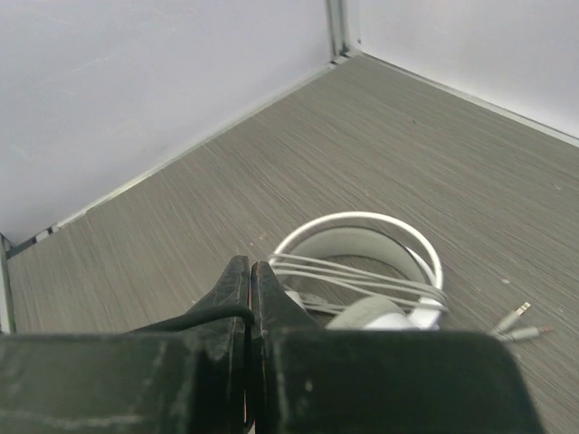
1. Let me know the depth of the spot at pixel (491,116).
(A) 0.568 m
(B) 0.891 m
(A) 0.568 m
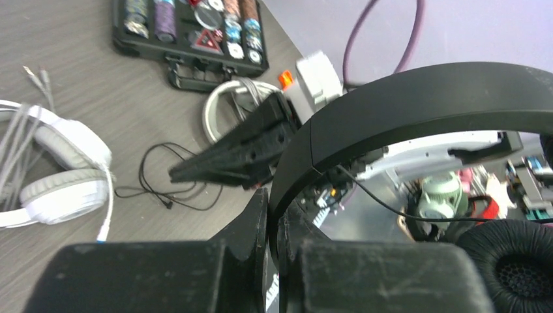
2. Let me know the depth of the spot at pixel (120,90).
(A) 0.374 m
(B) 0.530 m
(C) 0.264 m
(B) 0.530 m
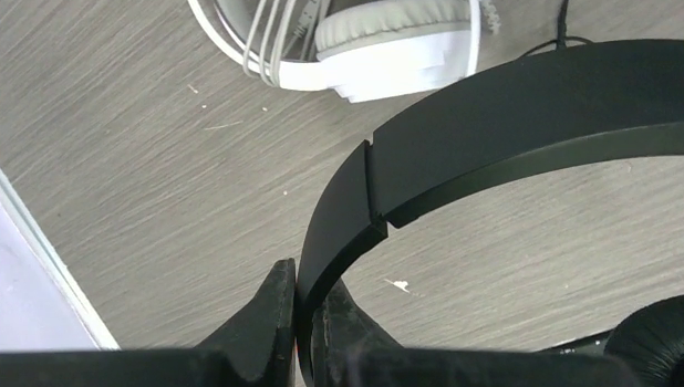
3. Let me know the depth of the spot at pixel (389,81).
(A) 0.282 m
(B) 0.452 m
(A) 0.282 m
